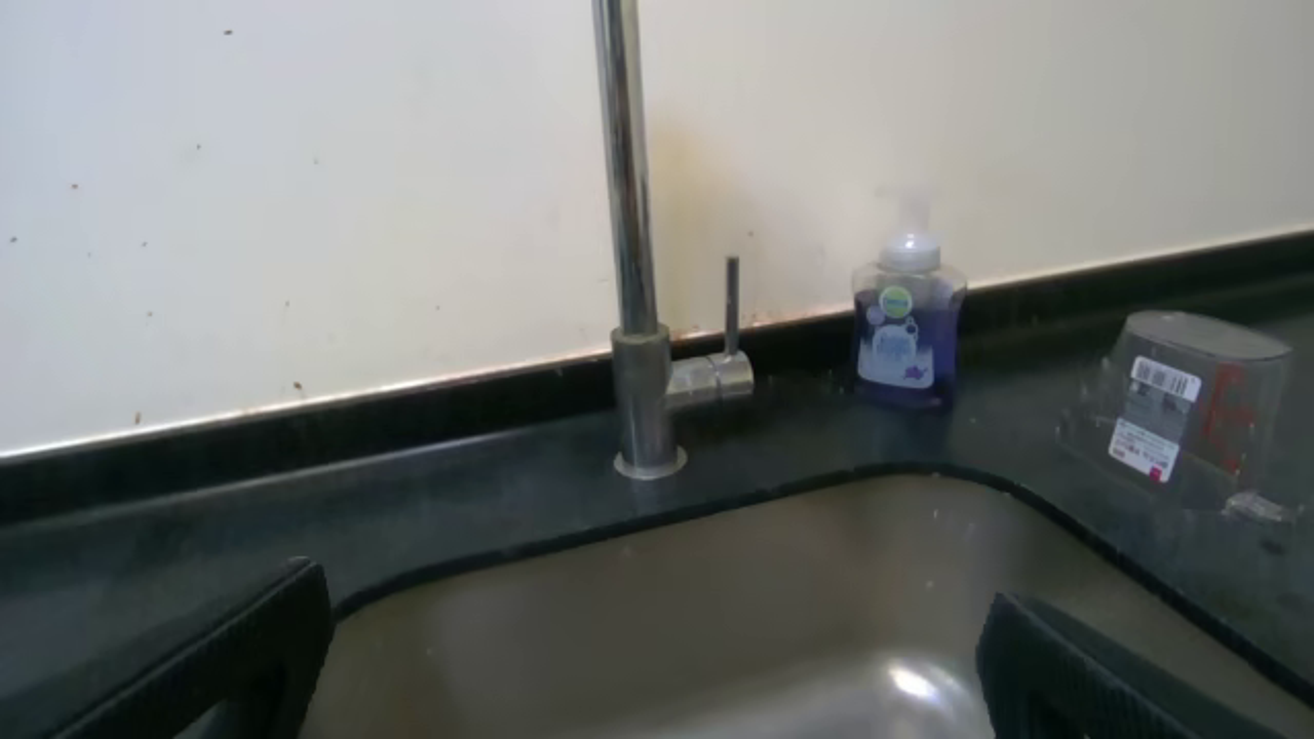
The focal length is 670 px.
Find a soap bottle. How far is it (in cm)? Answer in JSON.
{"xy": [910, 290], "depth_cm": 48.8}
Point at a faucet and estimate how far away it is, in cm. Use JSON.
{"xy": [664, 389], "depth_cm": 42.9}
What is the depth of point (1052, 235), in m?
0.618
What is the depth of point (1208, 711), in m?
0.067
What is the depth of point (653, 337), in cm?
41.9
